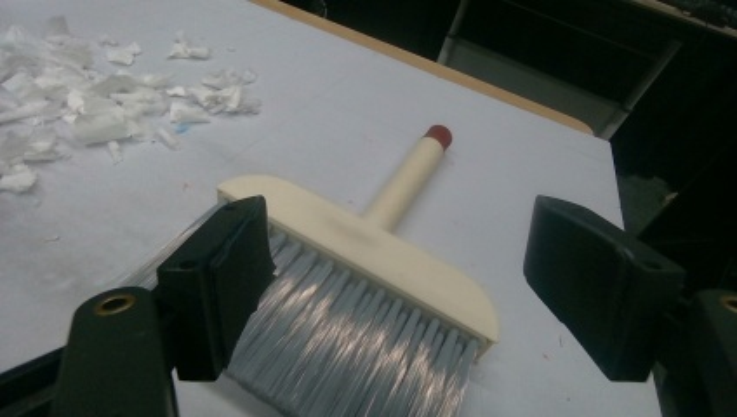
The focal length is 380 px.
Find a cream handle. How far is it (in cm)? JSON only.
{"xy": [390, 204], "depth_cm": 24.4}
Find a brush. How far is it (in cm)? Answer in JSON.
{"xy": [369, 330], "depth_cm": 16.9}
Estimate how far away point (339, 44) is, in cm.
44.6
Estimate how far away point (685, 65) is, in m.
1.37
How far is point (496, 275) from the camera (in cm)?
23.6
